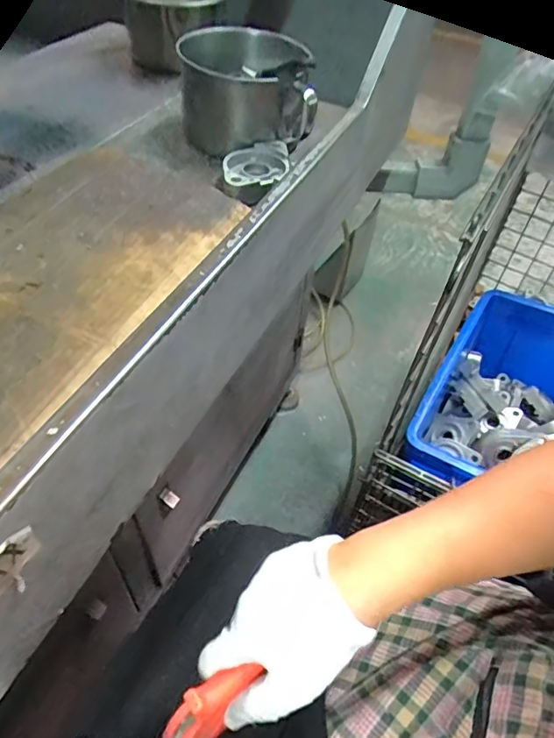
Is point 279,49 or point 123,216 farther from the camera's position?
point 279,49

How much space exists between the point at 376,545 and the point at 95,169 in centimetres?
39.0

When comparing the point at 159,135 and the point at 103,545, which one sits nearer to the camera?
the point at 103,545

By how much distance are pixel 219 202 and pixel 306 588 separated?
0.32 metres

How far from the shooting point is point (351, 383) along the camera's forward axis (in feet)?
4.58

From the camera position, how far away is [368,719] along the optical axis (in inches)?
15.50

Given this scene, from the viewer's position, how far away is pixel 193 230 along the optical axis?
0.43m

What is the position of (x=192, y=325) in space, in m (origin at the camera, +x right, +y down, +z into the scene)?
(-0.061, -0.031, 0.367)

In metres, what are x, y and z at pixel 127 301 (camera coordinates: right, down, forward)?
(-0.107, -0.048, 0.363)

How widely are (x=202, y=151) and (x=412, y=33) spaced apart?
291 mm

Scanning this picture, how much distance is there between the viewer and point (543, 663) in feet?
1.15

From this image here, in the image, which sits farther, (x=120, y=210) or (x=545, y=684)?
(x=120, y=210)

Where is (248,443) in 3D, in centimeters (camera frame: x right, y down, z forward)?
(-5.8, 15.2, 104.5)

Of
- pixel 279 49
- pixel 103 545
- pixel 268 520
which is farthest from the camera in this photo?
pixel 268 520

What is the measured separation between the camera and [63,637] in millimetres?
707

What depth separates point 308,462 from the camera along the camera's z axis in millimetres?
1234

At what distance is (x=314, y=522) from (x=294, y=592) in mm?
853

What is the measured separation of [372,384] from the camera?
145.9cm

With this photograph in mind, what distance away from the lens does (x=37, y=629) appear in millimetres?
329

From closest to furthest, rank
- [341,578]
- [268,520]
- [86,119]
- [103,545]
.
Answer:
1. [341,578]
2. [103,545]
3. [86,119]
4. [268,520]

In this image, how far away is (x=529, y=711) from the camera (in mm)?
328

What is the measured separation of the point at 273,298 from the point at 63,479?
0.31 meters

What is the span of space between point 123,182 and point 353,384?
1.03 m
